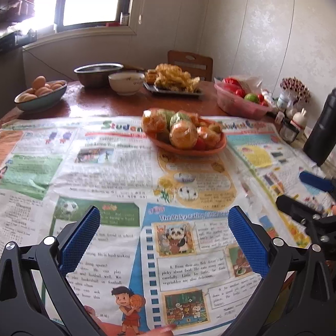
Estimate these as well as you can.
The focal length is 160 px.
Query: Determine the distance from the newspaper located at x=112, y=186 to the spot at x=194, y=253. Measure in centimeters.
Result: 12.9 centimeters
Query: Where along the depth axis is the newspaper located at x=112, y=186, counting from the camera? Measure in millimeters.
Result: 195 millimeters
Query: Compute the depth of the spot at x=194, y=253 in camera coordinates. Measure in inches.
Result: 5.9 inches
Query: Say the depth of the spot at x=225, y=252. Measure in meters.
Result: 0.154 meters
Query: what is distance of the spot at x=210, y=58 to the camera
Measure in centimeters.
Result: 109.1 centimeters
